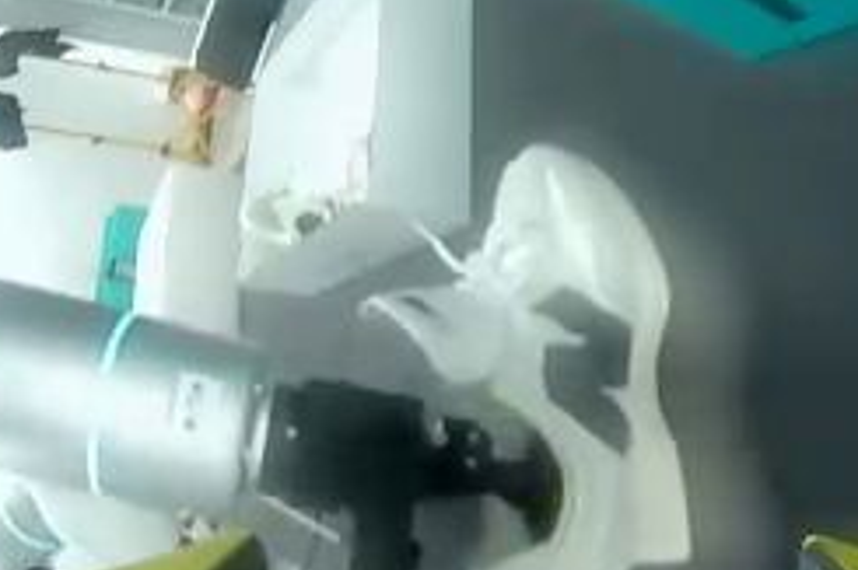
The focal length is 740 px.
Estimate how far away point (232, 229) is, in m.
1.239
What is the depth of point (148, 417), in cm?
30.6
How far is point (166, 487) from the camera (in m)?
0.315
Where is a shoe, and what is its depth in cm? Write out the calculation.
Pixel: (551, 309)
Edge pixels: (489, 225), (631, 568)
Apparent size = √((631 - 489)² + (568 - 225)²) = 371 px
True size ≈ 22.6 cm
Distance from the camera = focal length · true size / apparent size = 740 · 22.6 / 371 = 45.1 cm
